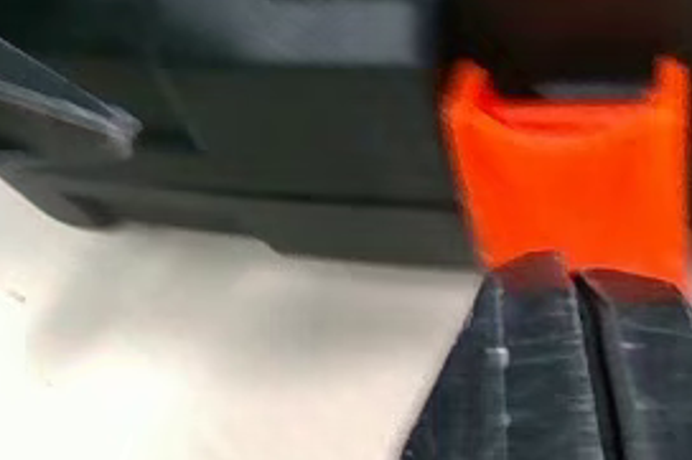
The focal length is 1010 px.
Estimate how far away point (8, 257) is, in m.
0.19
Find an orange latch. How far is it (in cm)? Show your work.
Position in the image: (568, 169)
Endpoints: (453, 180), (689, 175)
Apparent span = √((689 - 453)² + (180 - 175)²) = 236 px
True span ≈ 3.1 cm
Distance = focal length · true span / apparent span = 1010 · 3.1 / 236 = 13.3 cm
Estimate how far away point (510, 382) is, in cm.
7.8
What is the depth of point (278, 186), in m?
0.15
